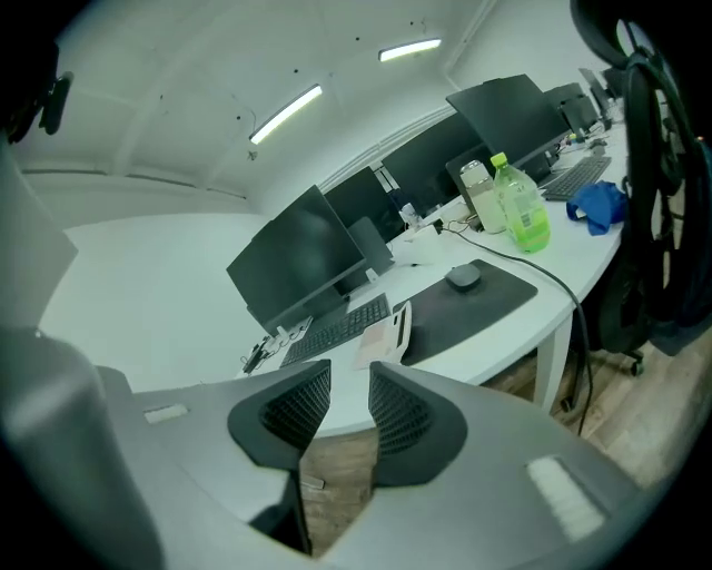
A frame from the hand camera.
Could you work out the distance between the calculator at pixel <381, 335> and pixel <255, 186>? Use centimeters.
I get 408.7 cm.

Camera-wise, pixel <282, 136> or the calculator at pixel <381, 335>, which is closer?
The calculator at pixel <381, 335> sits closer.

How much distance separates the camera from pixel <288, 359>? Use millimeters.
Somewhere near 527 mm.

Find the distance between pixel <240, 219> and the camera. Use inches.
Estimated at 105.4 in.

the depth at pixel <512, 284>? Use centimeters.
It's roughly 23.3 cm from the lens.

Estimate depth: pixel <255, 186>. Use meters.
3.017 m from the camera.

